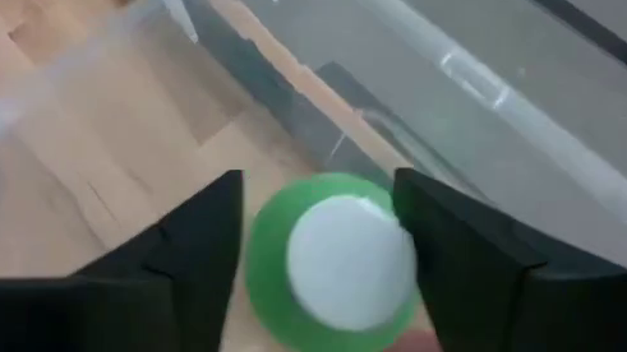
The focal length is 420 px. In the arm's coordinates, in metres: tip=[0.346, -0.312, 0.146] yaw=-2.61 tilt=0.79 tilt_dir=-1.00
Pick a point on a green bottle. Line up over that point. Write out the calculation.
Green bottle: at (328, 251)
Spot straight below the gripper: (327, 193)
Error right in the image ≈ -0.001 m
Error up in the image ≈ -0.017 m
Image right, in the arm's axes = (cos(yaw), sin(yaw)) = (cos(-2.61), sin(-2.61)) = (-0.862, -0.507)
Image up, in the arm's axes = (-sin(yaw), cos(yaw)) = (0.507, -0.862)
Move = error right × image right + error up × image up = -0.001 × (-0.862, -0.507) + (-0.017) × (0.507, -0.862) = (-0.008, 0.015) m
New position = tip + move = (0.346, -0.312) + (-0.008, 0.015) = (0.338, -0.297) m
Distance to move = √((-0.008)² + 0.015²) = 0.017 m
Lined up before the move (within 0.02 m)? 0.017 < 0.02, so yes
